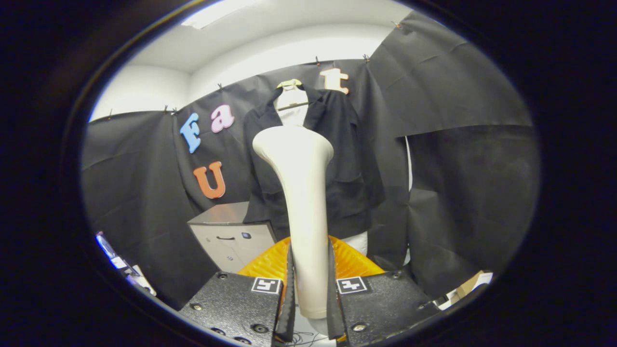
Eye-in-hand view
**Pick the farther one: the spot at (356, 111) or the spot at (227, 202).**
The spot at (227, 202)

**What's the camera depth reading for the spot at (376, 71), in cm?**
74.8 cm

**What distance is the spot at (372, 233) from the camera at, in cm?**
110.1 cm

